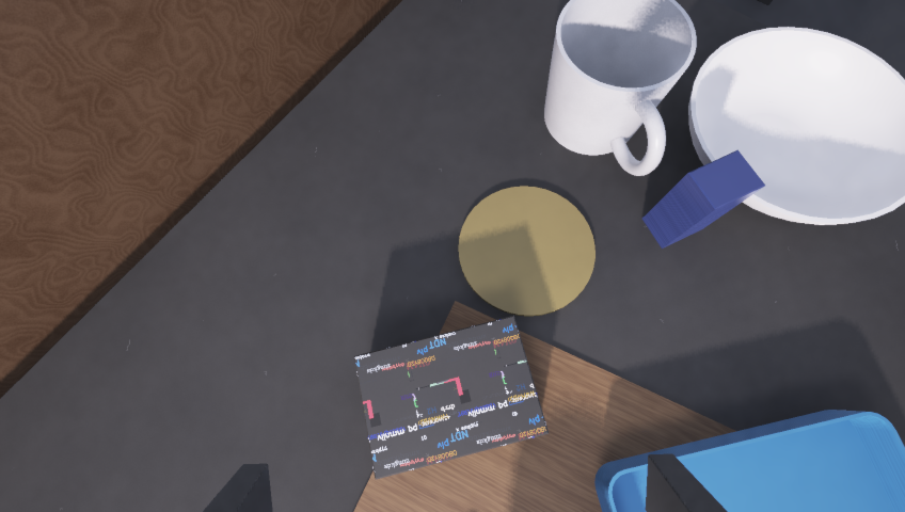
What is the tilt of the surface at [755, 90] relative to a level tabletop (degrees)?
31
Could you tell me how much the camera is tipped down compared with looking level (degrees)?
72
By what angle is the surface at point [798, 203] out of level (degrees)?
32
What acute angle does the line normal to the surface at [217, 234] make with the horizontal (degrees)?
90
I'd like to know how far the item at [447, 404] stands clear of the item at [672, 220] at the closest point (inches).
5
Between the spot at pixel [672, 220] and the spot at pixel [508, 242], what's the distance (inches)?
4
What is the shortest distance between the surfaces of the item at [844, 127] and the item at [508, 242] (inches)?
3
